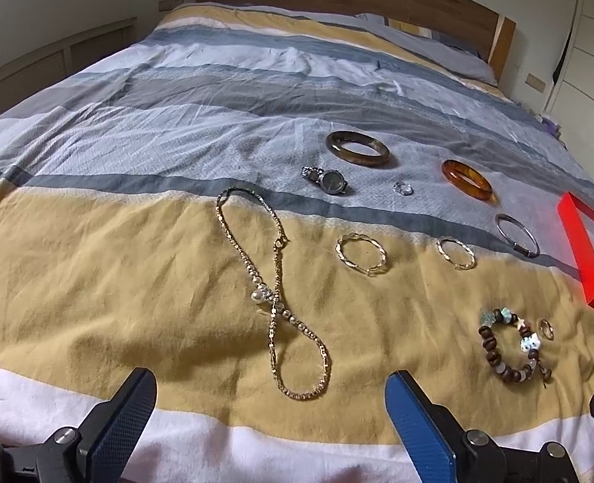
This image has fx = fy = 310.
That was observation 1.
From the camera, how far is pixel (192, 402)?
0.141 metres or so.
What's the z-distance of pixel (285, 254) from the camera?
I'd estimate 0.215 metres.
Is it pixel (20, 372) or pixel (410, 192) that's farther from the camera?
Pixel (410, 192) is more distant.
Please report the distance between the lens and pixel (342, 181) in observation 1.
I'd say 0.294 metres.
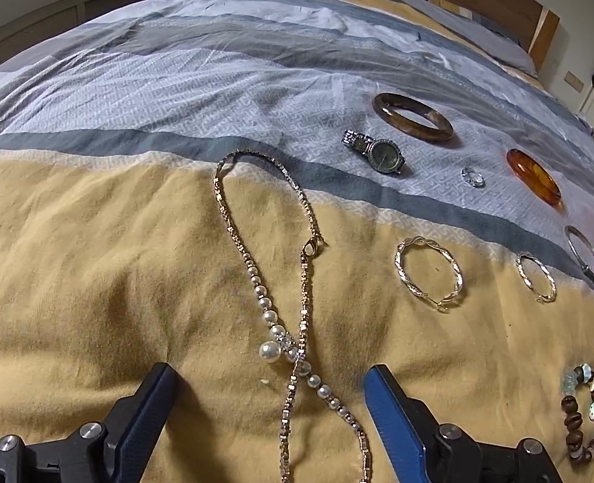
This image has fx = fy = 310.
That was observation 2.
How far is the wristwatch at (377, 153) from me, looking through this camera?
0.200 metres or so.
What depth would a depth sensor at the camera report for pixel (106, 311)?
Its depth is about 0.102 metres.
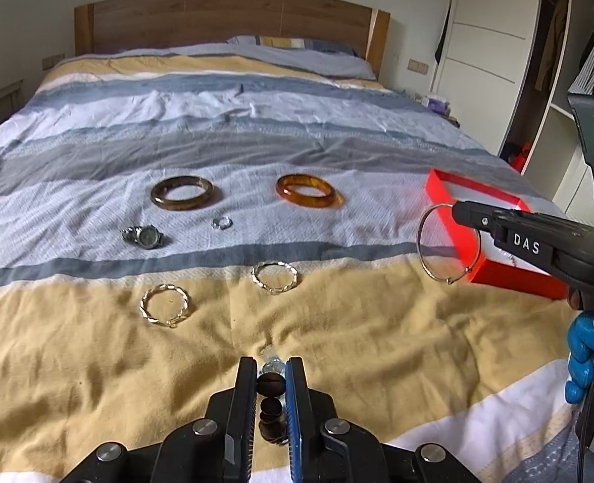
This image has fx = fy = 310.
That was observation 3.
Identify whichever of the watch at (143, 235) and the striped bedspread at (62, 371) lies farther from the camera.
I think the watch.
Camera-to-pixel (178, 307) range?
Around 0.224 metres.
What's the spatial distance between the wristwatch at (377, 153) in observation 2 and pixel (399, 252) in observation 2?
Roughly 0.083 metres.
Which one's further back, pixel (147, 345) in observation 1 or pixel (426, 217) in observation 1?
Pixel (426, 217) in observation 1 is further away.
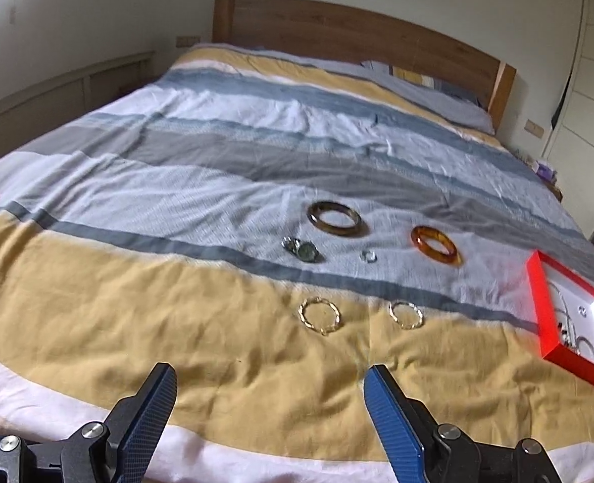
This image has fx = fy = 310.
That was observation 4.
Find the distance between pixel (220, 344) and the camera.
I'd estimate 0.241 metres.
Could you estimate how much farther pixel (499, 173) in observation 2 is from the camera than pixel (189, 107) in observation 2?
0.034 metres, approximately.
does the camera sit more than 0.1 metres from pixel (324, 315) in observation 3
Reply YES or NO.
YES
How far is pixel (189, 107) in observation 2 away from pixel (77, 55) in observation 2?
Looks like 0.263 metres.
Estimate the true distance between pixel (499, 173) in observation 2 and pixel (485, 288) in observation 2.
Estimated: 0.148 metres.
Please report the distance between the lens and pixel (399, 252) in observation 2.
It's roughly 0.147 metres from the lens.
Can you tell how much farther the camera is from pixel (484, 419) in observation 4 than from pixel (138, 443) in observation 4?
Something like 0.157 metres.
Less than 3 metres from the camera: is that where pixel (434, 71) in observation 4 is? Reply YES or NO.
YES
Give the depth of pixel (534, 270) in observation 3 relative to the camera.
0.363 metres or so.
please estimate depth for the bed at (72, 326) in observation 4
Its depth is about 0.225 metres.
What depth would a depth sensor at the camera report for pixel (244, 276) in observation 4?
That's 0.308 metres.
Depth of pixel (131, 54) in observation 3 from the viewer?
1.148 metres from the camera.
